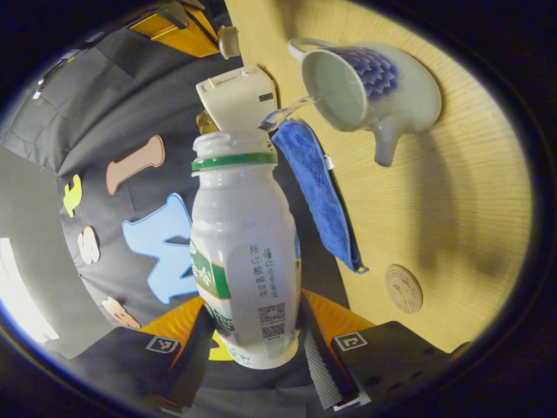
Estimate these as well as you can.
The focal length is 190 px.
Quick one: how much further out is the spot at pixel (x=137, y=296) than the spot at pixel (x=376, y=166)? 32.4 cm
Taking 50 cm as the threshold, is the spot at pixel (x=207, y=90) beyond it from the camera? No
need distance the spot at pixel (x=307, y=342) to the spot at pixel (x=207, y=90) 48.3 cm
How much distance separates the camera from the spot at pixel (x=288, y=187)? 55.2 cm
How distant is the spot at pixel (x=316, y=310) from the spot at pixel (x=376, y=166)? 19.9 cm
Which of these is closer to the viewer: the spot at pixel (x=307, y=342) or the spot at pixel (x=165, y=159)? The spot at pixel (x=307, y=342)
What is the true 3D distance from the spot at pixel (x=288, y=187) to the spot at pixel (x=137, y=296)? 79.2 cm
